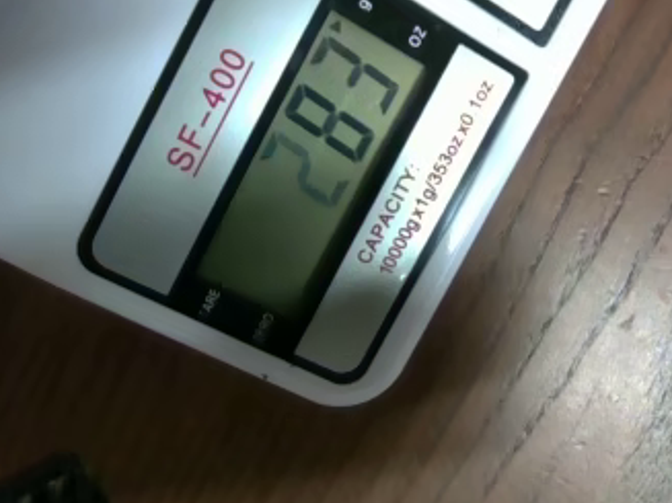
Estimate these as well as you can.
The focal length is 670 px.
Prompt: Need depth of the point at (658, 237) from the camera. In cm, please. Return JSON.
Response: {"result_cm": 14.0}

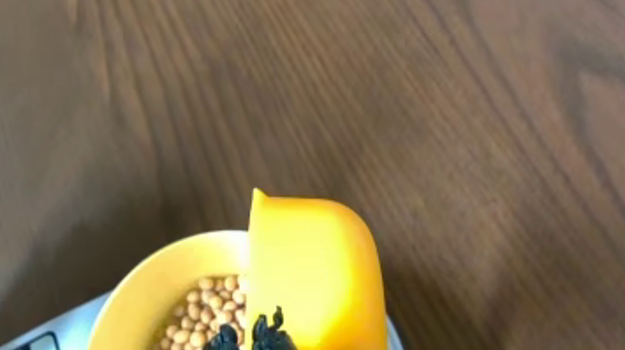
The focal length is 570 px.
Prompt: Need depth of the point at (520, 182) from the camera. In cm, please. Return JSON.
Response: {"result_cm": 32.5}

